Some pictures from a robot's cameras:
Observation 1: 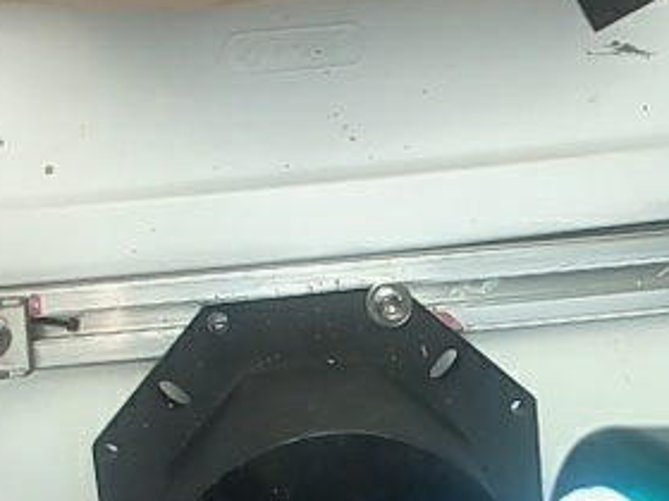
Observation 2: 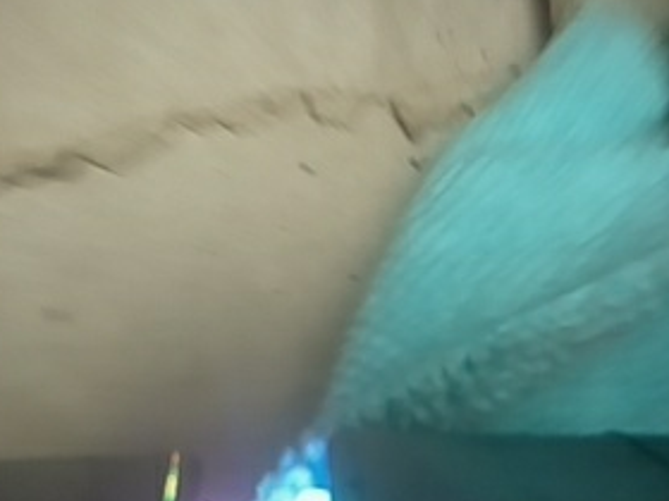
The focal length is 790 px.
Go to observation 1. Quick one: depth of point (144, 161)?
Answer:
about 276 mm
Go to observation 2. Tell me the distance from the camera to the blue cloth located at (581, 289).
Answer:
about 110 mm
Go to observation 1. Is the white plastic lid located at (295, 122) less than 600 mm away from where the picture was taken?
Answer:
yep
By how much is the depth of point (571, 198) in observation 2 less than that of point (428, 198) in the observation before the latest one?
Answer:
180 mm
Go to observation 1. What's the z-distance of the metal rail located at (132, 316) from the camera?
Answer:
about 279 mm
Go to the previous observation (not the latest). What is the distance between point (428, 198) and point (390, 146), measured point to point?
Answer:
about 23 mm
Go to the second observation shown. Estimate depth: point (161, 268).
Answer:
about 116 mm
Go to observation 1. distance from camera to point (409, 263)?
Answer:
about 289 mm
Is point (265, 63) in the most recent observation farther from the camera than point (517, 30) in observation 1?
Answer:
nope
